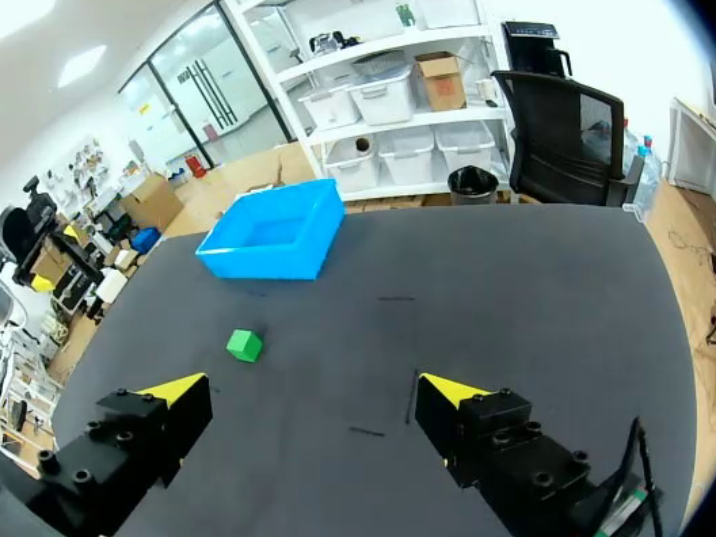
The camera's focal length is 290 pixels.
<question>Please determine how far apart the point at column 543, row 179 and the point at column 270, row 387 are.
A) 68.5 inches
B) 182.2 inches
C) 42.0 inches
D) 111.8 inches</question>
<answer>C)</answer>
<question>the point at column 543, row 179 further from lens than the point at column 415, row 341
A) No
B) Yes</question>
<answer>B)</answer>
<question>Let me know whether the point at column 121, row 342 is farther from the camera than 7.5 inches.
A) Yes
B) No</question>
<answer>A)</answer>
<question>If I'm looking through this camera, how far away is the point at column 270, row 387?
A) 21.9 inches
B) 71.8 inches
C) 39.6 inches
D) 12.1 inches</question>
<answer>D)</answer>
<question>Of the point at column 548, row 156 and the point at column 229, row 408, which sits deeper in the scene?
A) the point at column 548, row 156
B) the point at column 229, row 408</question>
<answer>A)</answer>
<question>how far away is the point at column 227, row 57 from the camera in this shot
A) 100.1 inches
B) 270.8 inches
C) 164.7 inches</question>
<answer>A)</answer>
